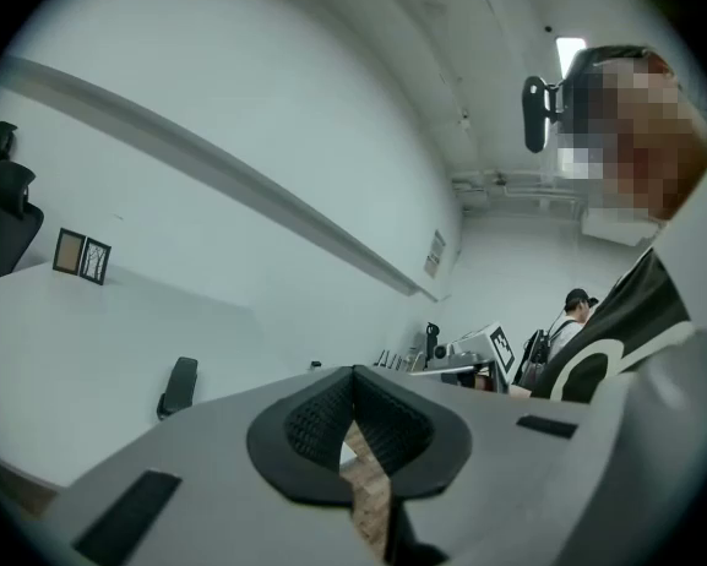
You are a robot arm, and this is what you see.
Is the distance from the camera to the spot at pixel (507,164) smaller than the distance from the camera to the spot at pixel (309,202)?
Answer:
no
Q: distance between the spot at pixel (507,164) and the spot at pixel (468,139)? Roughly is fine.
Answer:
0.51 m
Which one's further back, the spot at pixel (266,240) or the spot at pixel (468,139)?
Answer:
the spot at pixel (468,139)
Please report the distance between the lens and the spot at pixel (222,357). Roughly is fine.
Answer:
0.47 m
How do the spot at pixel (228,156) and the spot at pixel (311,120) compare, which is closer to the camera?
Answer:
the spot at pixel (228,156)
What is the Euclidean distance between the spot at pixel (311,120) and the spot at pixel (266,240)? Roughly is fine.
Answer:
0.73 m
